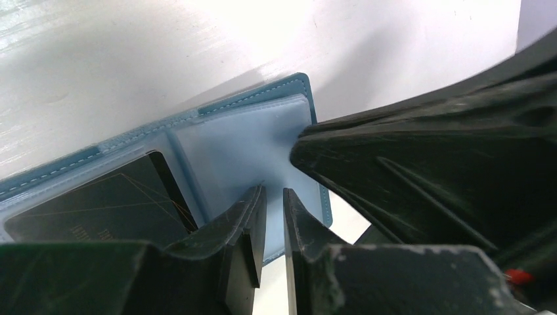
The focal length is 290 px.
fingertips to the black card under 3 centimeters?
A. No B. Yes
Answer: A
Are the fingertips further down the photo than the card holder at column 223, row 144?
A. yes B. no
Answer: A
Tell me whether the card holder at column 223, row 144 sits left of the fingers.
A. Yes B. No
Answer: A
